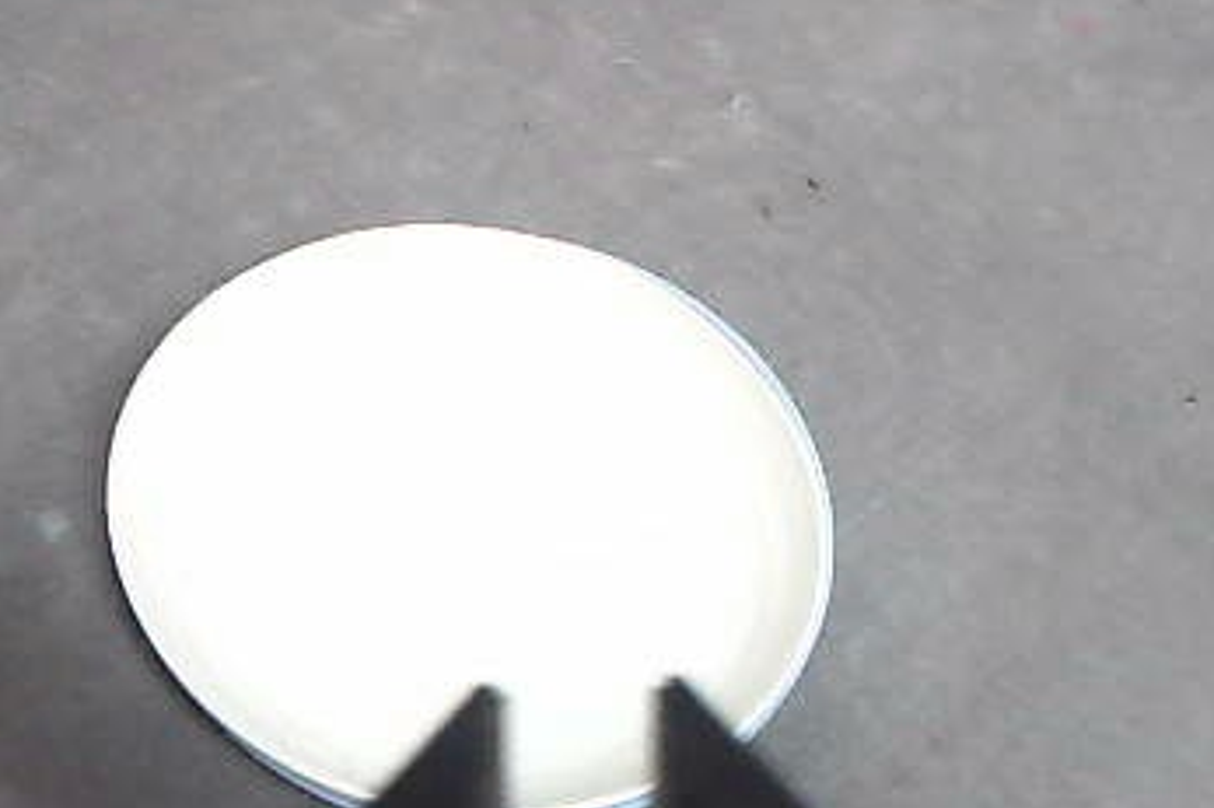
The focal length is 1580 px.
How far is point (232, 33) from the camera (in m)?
0.59
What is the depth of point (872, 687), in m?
0.46
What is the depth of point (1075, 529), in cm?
50.5
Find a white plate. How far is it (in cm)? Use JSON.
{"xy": [435, 459], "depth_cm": 48.7}
